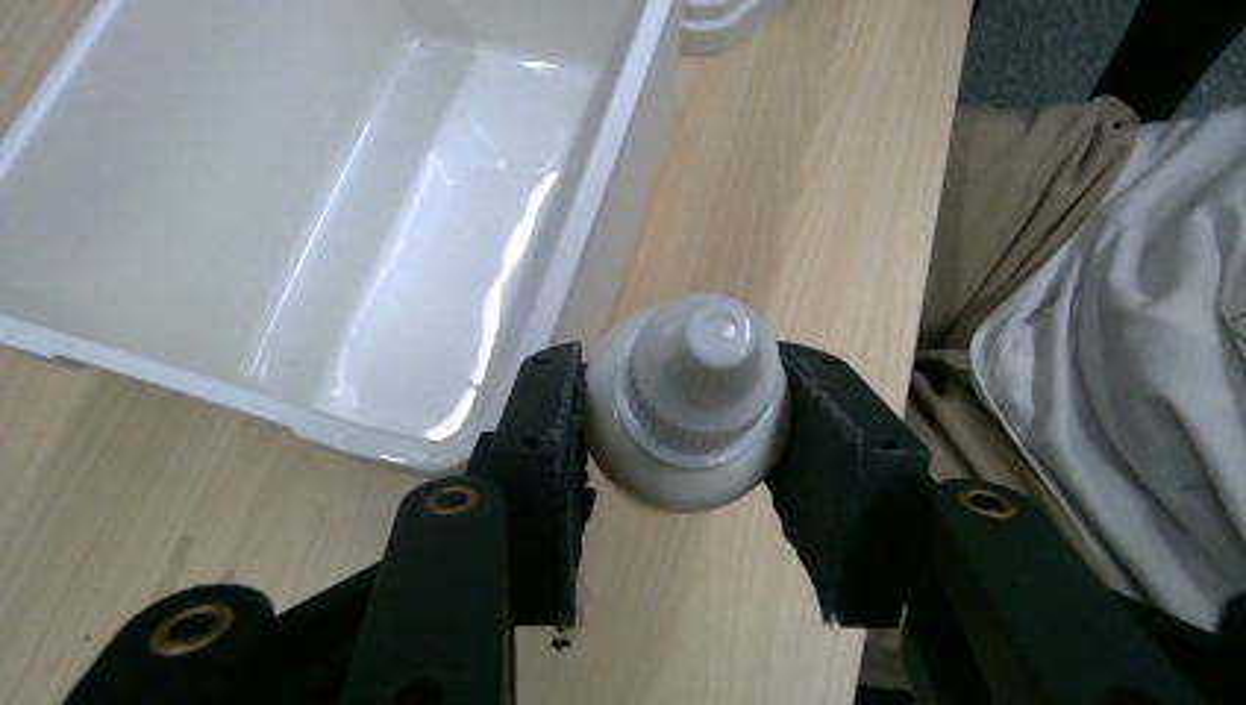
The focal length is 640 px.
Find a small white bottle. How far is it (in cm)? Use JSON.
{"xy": [686, 368], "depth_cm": 7.9}
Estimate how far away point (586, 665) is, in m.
0.257
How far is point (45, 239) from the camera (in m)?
0.203
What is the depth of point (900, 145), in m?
0.326
